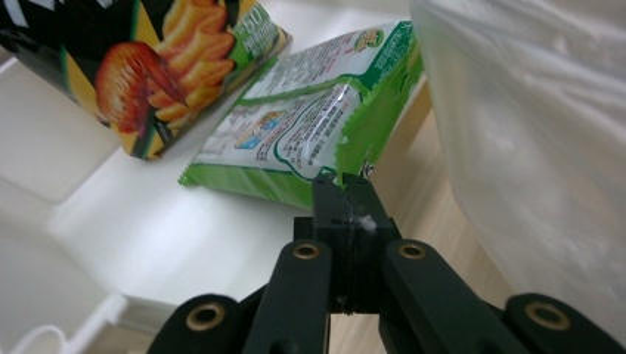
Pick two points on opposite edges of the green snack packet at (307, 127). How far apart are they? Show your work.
Real size ≈ 10.2 cm
Endpoints: (255, 196), (389, 22)
Size in pixels = sqrt((389 - 255)^2 + (196 - 22)^2) = 220 px
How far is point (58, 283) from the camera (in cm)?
14.8
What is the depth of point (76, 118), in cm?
22.0
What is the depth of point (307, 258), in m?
0.07
